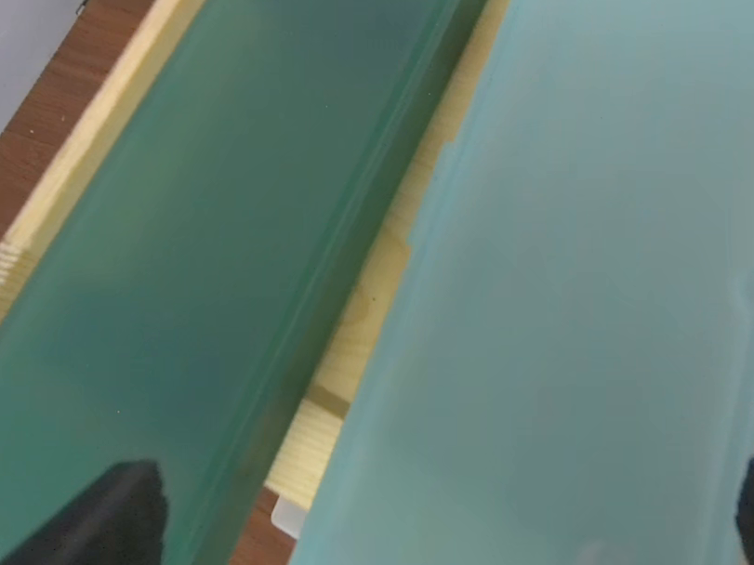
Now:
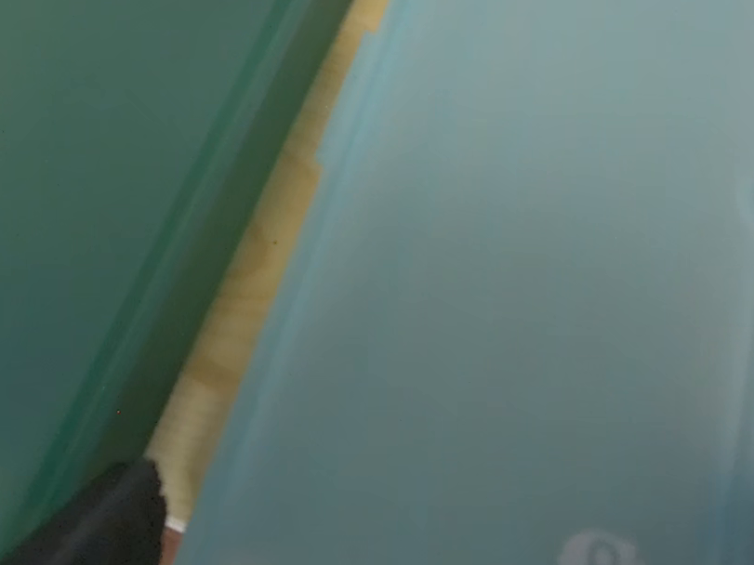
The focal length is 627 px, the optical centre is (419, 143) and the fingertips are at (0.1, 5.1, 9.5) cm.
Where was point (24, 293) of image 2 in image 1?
[204, 333]
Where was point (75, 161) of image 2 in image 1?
[237, 235]
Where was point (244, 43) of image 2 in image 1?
[356, 148]
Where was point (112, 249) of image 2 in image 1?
[263, 303]
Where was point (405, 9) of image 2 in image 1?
[479, 122]
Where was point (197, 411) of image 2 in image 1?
[318, 428]
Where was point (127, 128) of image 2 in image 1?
[273, 212]
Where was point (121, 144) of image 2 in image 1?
[268, 224]
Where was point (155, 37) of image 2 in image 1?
[292, 142]
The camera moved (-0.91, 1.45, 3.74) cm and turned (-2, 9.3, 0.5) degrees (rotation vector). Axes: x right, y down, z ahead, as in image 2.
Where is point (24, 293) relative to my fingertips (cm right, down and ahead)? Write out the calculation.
Same point in image 1: (204, 333)
Lens distortion: small
Without the rotation = (204, 333) rotated by (2, -9.3, -0.5) degrees = (87, 325)
Disparity in x = 87 − 24 = 63 px
Pixels from centre = 87 − 419 = -332 px
Depth = (focal length × move right − pixels from centre × move ahead) / disparity = (627 × (-0.91) − (-332) × 3.74) / 63 = (-570.57 − (-1241.68)) / 63 = 671.11 / 63 = 10.7 cm
Right of the camera = (x − centre x) × depth / focal length = (24 − 419) × 10.7 / 627 = -6.7 cm
Down from the camera = (y − centre y) × depth / focal length = (293 − 143) × 10.7 / 627 = 2.6 cm
From the fingertips = (right, down, depth) − fingertips = (-6.7, 2.6, 10.7) − (0.1, 5.1, 9.5) = (-6.8, -2.5, 1.2) cm
Would closing now pinch that exact spot? no
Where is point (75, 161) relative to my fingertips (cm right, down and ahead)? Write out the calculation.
Same point in image 1: (237, 235)
Lens distortion: small, but non-square pixels can throw off triangulation
Estimated depth ≈ 11.1 cm
Right of the camera = (x − centre x) × depth / focal length = (75 − 419) × 11.1 / 627 = -6.1 cm
Down from the camera = (y − centre y) × depth / focal length = (161 − 143) × 11.1 / 627 = 0.3 cm
From the fingertips = (right, down, depth) − fingertips = (-6.1, 0.3, 11.1) − (0.1, 5.1, 9.5) = (-6.2, -4.8, 1.6) cm
Would closing now pinch that exact spot? no
